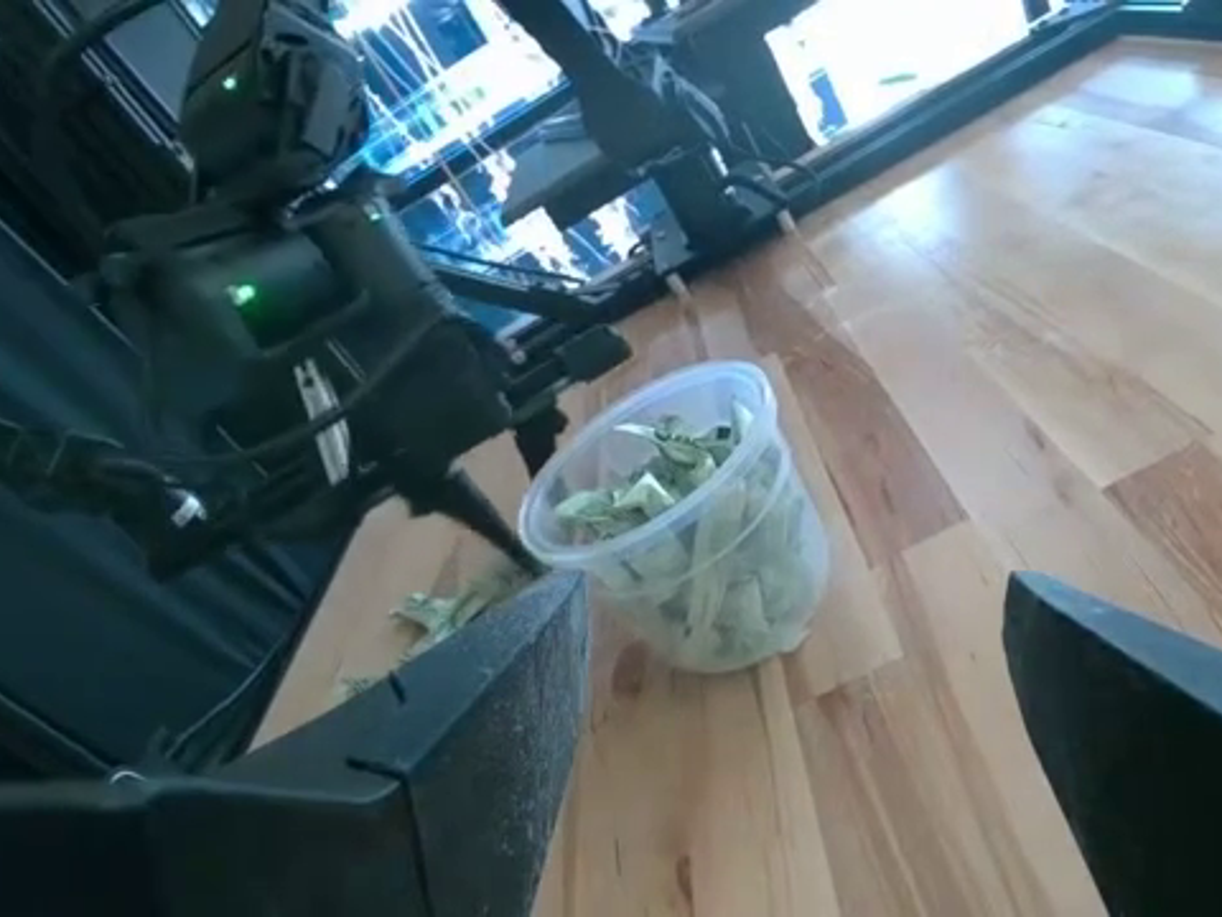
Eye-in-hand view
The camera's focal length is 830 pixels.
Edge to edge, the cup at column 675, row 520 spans 8.6 centimetres.
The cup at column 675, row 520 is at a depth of 25.8 centimetres.
